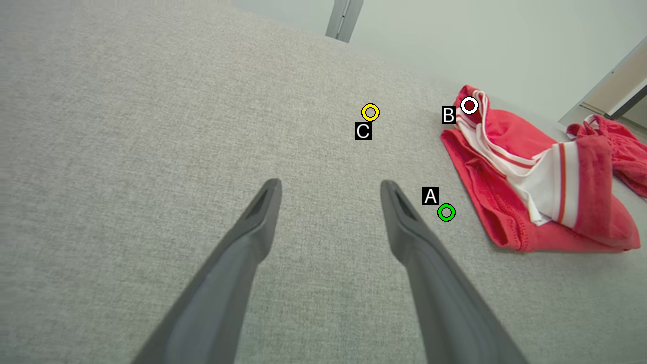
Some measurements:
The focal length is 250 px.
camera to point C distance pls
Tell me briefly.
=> Looks like 0.260 meters.
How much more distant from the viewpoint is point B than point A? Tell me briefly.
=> Roughly 0.058 meters farther from the camera.
